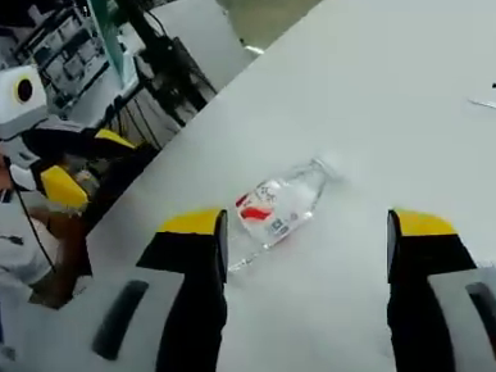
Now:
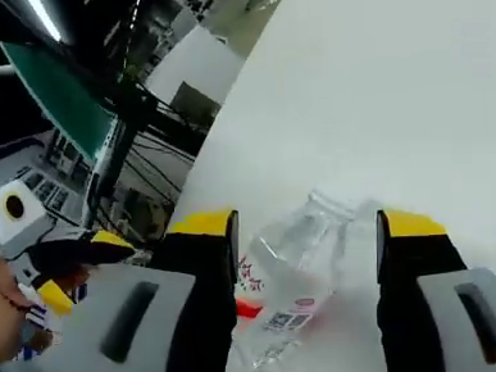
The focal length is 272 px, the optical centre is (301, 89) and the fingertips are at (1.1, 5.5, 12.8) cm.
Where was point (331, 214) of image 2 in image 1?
[323, 173]
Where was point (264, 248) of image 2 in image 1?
[280, 179]
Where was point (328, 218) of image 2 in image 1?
[323, 172]
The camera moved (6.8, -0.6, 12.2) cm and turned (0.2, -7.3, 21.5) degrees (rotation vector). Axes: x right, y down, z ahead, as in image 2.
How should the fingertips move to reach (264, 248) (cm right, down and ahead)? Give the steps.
In image 1: (280, 179)
Lens distortion: noticeable, but triangulation still works here
Corrected for the turn = (280, 179) rotated by (-0.2, 7.3, -21.5) degrees = (349, 176)
Disparity in x = 349 − 264 = 85 px
Pixels from centre = 349 − 301 = 48 px
Depth = (focal length × move right − pixels from centre × move ahead) ÷ disparity = (272 × 6.8 − 48 × 12.2) ÷ 85 = (1849.6 − 585.6) ÷ 85 = 1264 ÷ 85 = 14.9 cm
Right of the camera ≈ -2.3 cm
Down from the camera ≈ 10.1 cm
From the fingertips = (right, down, depth) − fingertips = (-2.3, 10.1, 14.9) − (1.1, 5.5, 12.8) = (-3.4, 4.6, 2.1) cm
Is that point where the fingertips would close? no
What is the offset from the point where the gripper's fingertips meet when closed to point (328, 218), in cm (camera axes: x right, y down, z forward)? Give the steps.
In image 1: (323, 172)
Lens distortion: too large to triangulate
Depth by eye ≈ 13.9 cm
Right of the camera ≈ 1.5 cm
Down from the camera ≈ 7.3 cm
From the fingertips = (right, down, depth) − fingertips = (1.5, 7.3, 13.9) − (1.1, 5.5, 12.8) = (0.4, 1.8, 1.1) cm
Is that point where the fingertips would close? maybe
